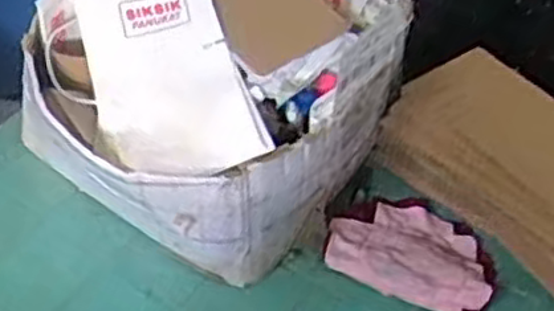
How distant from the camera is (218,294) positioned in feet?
2.734

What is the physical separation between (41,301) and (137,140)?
0.186 meters

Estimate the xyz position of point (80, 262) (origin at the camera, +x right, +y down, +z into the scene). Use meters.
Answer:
(-0.199, 0.109, 0.849)

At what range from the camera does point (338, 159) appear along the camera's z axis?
856mm

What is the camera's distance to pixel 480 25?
1.185 metres

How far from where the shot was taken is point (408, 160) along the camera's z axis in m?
0.966

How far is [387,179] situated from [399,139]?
0.045 meters

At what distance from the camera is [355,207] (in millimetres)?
942

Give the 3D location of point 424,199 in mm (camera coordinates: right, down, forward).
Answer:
(156, 47, 951)

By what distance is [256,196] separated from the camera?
30.53 inches

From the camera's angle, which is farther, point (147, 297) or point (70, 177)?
point (70, 177)

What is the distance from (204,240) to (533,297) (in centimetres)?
32.7

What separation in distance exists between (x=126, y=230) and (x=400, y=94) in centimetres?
32.6

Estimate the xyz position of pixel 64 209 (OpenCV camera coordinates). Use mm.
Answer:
(-227, 58, 895)

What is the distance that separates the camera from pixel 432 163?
37.38 inches

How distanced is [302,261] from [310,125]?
140mm

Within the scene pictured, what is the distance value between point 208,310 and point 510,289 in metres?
0.299

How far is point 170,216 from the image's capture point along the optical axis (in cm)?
78.9

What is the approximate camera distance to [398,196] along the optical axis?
95.1 cm

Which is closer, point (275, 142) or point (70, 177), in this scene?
point (275, 142)
